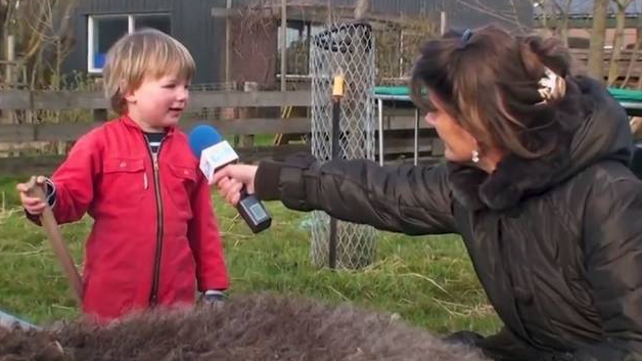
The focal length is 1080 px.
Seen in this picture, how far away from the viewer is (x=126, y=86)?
358 centimetres

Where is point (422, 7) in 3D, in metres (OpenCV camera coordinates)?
(2.39, -4.06, 25.41)

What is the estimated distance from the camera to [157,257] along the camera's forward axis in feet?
11.7

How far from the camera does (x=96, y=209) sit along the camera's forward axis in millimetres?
3572

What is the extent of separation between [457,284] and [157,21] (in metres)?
18.3

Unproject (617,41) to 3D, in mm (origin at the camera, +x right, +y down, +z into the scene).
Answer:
(3836, -1796, 13932)

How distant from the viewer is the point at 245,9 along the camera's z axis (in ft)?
70.8

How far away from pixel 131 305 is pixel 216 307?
69.3 inches

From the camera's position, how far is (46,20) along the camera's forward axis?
18312 mm

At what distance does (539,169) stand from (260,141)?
14992mm

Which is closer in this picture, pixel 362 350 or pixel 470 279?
pixel 362 350

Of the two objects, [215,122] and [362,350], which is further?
[215,122]

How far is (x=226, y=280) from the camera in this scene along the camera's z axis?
12.5 feet

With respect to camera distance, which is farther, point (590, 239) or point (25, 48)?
point (25, 48)

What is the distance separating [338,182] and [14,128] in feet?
30.8

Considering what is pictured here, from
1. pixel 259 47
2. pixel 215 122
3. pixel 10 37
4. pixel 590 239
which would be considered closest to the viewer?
pixel 590 239

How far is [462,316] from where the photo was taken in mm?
5747

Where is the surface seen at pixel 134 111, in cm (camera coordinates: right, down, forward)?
(-62, -23, 362)

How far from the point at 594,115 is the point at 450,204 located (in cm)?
55

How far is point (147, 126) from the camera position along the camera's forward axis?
3.62 metres

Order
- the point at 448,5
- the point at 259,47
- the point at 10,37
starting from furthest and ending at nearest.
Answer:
the point at 448,5
the point at 259,47
the point at 10,37

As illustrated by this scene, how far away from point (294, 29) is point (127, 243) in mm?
18801

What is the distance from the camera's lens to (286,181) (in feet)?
9.69
